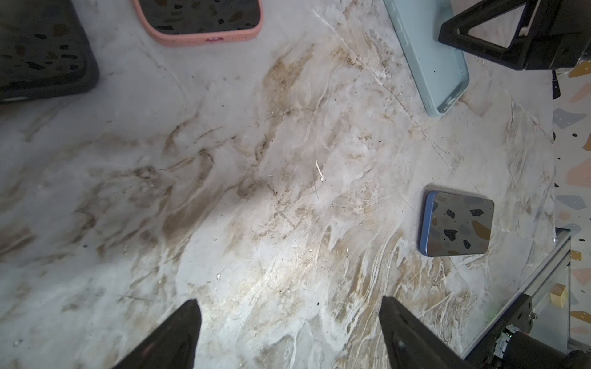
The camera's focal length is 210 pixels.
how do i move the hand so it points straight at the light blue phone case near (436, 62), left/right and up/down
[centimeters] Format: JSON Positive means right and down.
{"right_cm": 16.2, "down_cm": -10.6}
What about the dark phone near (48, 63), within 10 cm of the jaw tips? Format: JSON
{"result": false}
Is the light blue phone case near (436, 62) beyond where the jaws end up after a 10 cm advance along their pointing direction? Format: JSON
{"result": true}
